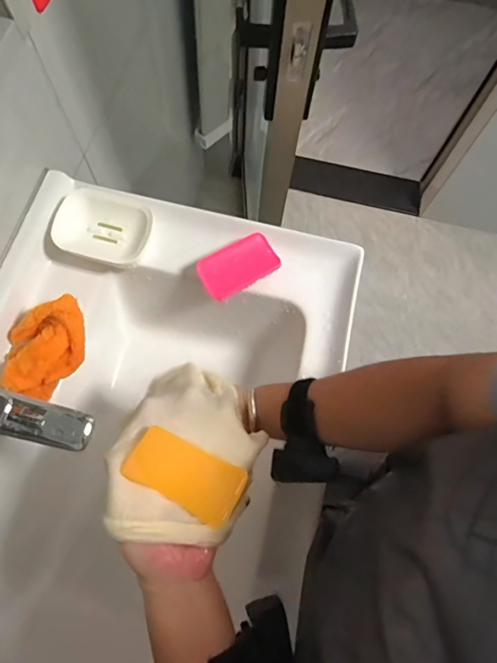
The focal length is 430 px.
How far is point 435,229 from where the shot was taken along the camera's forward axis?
1682 mm

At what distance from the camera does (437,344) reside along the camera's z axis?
4.672 ft

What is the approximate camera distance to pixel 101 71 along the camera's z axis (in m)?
0.757

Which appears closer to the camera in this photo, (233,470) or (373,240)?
(233,470)

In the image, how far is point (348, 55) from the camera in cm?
174.6

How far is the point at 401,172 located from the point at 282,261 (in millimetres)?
1332

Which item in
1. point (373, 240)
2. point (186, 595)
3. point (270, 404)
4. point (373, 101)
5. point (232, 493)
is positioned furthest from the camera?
point (373, 101)

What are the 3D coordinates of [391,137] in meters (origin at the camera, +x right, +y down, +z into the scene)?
(0.606, -0.825, 1.834)

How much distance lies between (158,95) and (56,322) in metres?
0.851

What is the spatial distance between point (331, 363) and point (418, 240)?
1.271 meters

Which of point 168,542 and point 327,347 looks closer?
point 168,542

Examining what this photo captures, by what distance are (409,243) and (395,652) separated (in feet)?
5.245

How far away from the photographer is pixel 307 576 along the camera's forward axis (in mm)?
420

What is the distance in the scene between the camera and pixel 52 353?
572 millimetres

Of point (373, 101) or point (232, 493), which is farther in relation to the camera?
point (373, 101)

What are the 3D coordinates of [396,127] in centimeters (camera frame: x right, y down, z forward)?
(63.0, -87.1, 184.3)

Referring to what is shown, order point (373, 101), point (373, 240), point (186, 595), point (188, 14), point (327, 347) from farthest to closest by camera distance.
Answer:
point (373, 101) > point (373, 240) > point (188, 14) > point (327, 347) > point (186, 595)

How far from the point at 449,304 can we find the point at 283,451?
135.1 centimetres

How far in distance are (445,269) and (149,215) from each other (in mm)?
1361

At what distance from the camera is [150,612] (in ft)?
1.150

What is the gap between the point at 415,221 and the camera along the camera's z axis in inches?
65.79

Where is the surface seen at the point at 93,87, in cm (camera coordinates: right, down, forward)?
(-26.4, -41.4, 73.3)

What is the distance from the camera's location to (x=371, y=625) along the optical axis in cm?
26.8
